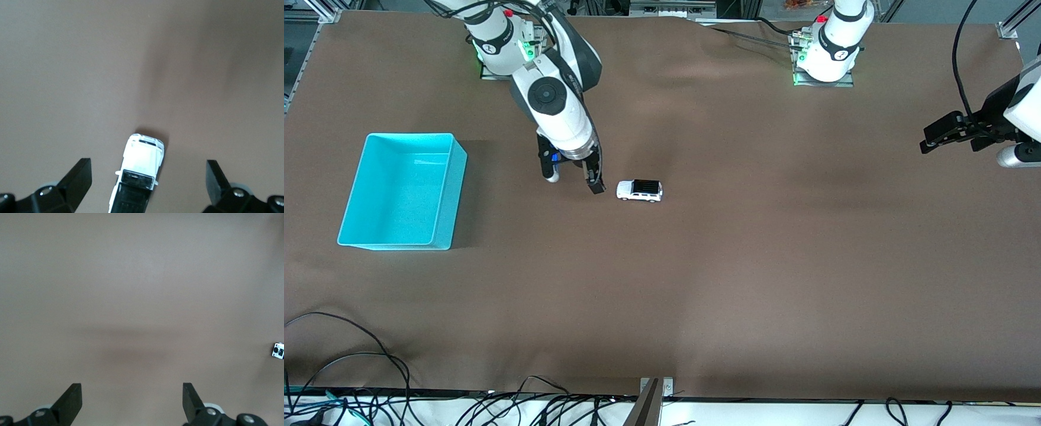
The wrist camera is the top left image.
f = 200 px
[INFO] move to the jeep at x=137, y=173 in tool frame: 2.2 cm left, 5.5 cm down, 8.3 cm forward
